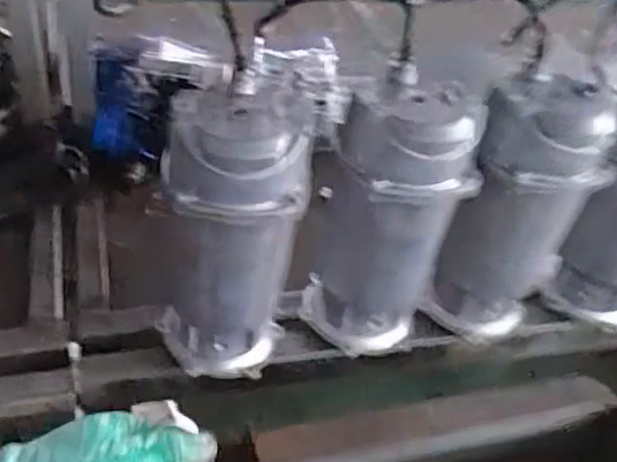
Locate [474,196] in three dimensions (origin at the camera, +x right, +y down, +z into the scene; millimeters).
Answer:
(159, -34, 651)

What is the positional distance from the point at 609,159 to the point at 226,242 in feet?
1.244

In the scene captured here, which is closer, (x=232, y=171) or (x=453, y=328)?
(x=232, y=171)

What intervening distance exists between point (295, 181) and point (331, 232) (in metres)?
0.113

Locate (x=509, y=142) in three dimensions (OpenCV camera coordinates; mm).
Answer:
(186, -84, 635)

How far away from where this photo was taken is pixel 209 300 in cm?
63.5

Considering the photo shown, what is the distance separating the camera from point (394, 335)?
2.509ft

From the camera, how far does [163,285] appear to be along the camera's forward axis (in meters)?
0.844

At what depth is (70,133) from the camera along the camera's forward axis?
0.985 m

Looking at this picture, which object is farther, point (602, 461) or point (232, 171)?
point (602, 461)

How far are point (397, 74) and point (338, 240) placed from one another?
0.175 metres

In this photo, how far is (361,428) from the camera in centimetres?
69.7

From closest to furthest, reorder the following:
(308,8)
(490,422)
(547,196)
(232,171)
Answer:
(232,171) < (547,196) < (490,422) < (308,8)

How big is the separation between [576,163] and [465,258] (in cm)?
14.8

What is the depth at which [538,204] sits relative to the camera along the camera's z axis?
2.230 ft

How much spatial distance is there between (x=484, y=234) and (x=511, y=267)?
0.075 meters

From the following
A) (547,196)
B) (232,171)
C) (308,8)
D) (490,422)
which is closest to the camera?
(232,171)

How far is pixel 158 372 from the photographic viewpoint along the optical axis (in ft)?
2.285

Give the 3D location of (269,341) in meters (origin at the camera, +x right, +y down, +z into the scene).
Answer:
(-0.045, 0.126, 0.742)

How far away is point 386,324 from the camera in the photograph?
0.753 meters

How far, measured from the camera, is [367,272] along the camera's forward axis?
68.5cm

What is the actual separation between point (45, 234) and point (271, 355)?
0.351 meters

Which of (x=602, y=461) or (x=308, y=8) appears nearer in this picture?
(x=602, y=461)
